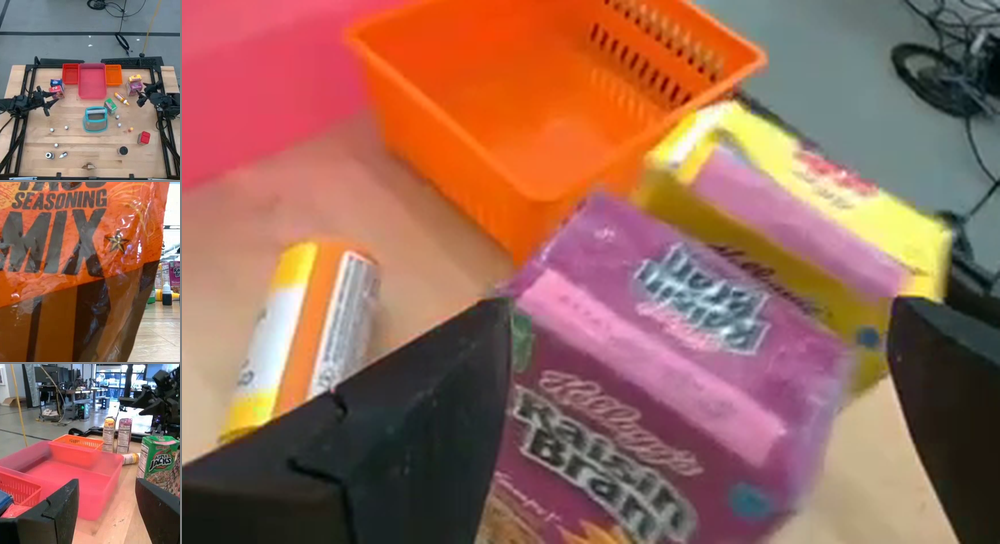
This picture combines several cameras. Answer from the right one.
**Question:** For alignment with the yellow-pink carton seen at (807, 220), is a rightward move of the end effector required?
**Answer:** Yes

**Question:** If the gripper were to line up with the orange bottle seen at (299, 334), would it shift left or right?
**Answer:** Should be left.

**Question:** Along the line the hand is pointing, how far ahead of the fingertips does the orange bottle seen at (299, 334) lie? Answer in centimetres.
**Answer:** About 9.4 cm, forward only.

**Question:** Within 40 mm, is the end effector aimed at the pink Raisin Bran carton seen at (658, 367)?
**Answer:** Yes

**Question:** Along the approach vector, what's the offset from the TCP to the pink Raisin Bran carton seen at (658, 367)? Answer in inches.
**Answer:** 1.1 in ahead.

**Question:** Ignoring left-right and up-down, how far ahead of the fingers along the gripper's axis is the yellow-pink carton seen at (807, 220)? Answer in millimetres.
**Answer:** The yellow-pink carton seen at (807, 220): 66 mm.

